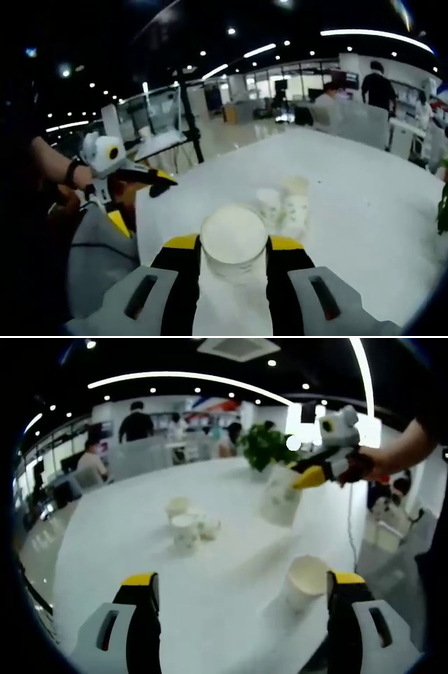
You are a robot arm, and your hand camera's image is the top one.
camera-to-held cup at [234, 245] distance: 0.3 feet.
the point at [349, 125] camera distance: 2.5 feet.
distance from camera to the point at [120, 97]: 12.6 feet.
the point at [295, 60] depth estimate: 12.4 feet.
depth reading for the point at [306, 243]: 0.9 feet.
